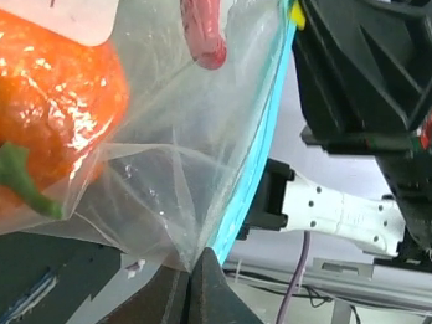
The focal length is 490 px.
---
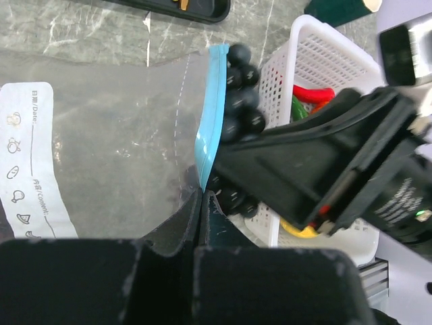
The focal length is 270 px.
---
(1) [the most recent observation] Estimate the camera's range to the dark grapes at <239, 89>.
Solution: 7.4 inches.
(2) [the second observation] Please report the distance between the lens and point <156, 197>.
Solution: 13.9 inches.
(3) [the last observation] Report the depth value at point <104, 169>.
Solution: 12.5 inches.
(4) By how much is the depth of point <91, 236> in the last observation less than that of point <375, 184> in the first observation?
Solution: 17.9 inches.
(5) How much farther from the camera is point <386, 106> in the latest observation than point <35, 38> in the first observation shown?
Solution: 1.4 inches.
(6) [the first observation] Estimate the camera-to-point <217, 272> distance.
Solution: 4.6 inches.
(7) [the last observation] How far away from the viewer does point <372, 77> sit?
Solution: 18.8 inches.
